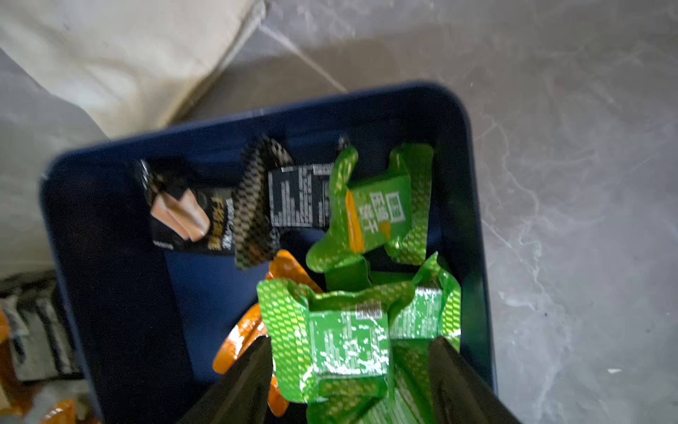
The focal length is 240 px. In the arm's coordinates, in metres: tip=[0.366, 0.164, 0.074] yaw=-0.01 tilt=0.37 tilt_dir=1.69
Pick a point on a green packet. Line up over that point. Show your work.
Green packet: pixel (380, 206)
Spot straight below the gripper: (348, 311)
Gap right in the picture ≈ 0.015 m
Gap up in the picture ≈ 0.050 m
Picture right, in the arm's axes = (cos(yaw), sin(yaw)) = (cos(-0.01), sin(-0.01)) = (1.000, -0.010)
Picture up, in the arm's axes = (-sin(yaw), cos(yaw)) = (0.010, 1.000)
Move = gap right * picture right + gap up * picture up = 0.015 * (1.000, -0.010) + 0.050 * (0.010, 1.000) = (0.015, 0.050) m
New position = tip + move = (0.366, 0.164) + (0.015, 0.050) = (0.381, 0.214) m
Distance to move = sqrt(0.015^2 + 0.050^2) = 0.052 m
Already lined up (within 0.02 m)? 0.052 >= 0.02, so no
